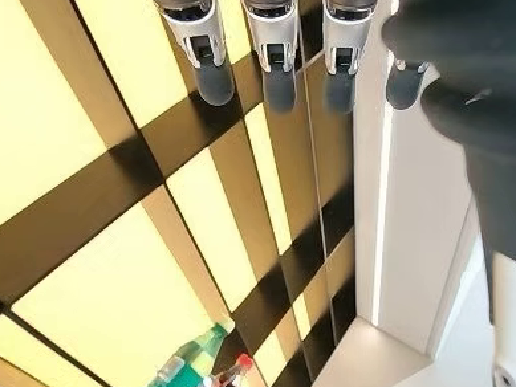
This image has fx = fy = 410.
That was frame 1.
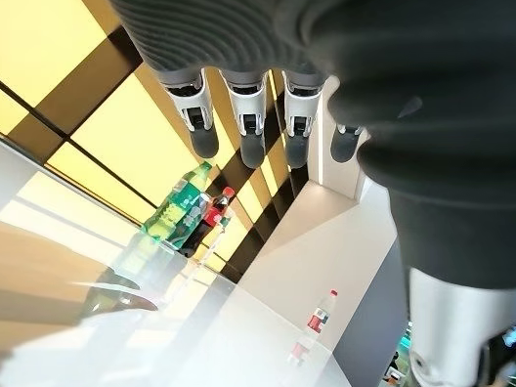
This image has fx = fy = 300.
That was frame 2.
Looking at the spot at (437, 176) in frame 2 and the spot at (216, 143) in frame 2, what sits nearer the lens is the spot at (437, 176) in frame 2.
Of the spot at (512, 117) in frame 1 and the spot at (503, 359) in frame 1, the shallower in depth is the spot at (512, 117) in frame 1.
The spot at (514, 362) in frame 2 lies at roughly 0.08 m from the camera.
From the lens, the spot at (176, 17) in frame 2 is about 0.07 m away.
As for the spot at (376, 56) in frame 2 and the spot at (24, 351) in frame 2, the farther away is the spot at (24, 351) in frame 2.
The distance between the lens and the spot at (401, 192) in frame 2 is 0.07 m.
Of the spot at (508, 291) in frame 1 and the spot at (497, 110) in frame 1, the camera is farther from the spot at (508, 291) in frame 1.
